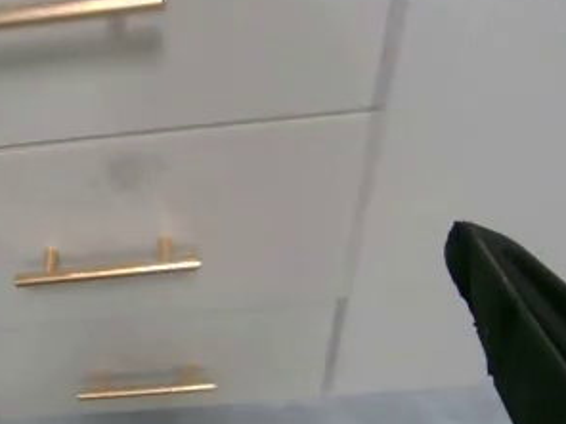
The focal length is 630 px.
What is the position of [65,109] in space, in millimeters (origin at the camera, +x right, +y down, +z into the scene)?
(-147, -70, 409)

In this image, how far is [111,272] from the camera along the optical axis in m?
0.516

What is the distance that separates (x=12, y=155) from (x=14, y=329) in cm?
23.4

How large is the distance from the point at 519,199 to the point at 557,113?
0.291ft

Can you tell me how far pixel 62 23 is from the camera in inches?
14.33

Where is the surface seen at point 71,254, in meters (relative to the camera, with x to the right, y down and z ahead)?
(-0.181, 0.036, 0.515)

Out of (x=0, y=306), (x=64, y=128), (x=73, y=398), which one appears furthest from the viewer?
(x=73, y=398)

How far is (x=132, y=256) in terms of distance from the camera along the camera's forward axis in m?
0.533

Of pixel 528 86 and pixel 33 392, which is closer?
pixel 528 86

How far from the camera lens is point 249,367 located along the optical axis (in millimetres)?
702

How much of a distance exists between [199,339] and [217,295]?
3.07 inches

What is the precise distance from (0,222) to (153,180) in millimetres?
129

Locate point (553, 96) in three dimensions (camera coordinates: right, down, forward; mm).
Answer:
(189, -82, 495)

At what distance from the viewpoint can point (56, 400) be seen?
705mm

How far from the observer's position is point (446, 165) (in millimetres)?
523

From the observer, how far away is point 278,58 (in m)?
0.421

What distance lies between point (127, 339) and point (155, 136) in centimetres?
26.9

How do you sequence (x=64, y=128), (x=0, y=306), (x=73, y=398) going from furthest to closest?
(x=73, y=398) > (x=0, y=306) > (x=64, y=128)

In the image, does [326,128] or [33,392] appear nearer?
[326,128]

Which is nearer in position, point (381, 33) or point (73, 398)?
point (381, 33)

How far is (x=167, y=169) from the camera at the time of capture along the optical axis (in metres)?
0.467

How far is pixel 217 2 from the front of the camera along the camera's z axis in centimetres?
38.1

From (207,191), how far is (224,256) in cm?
8.2
